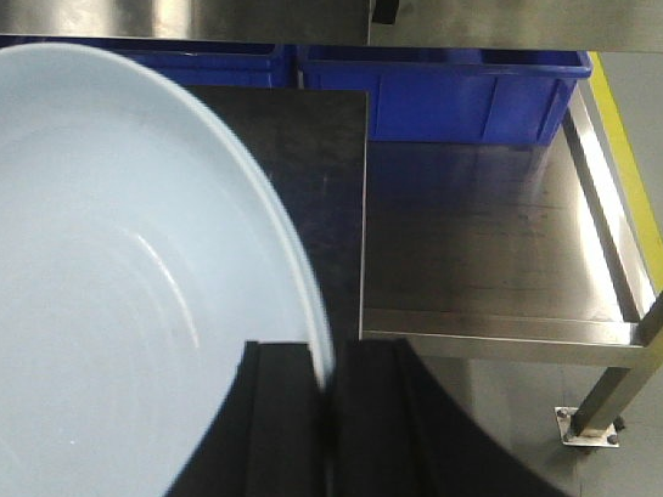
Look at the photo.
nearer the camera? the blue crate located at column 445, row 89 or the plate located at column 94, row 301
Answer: The plate
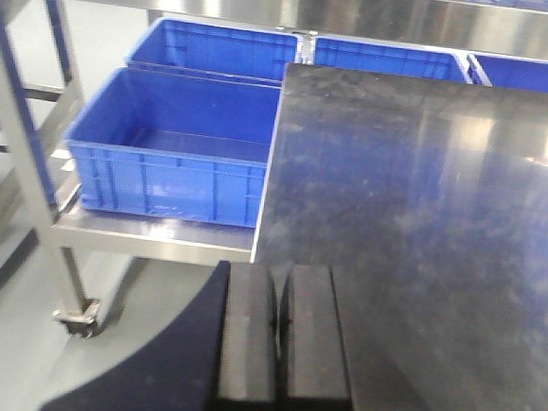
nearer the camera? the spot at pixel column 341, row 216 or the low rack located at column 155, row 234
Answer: The spot at pixel column 341, row 216
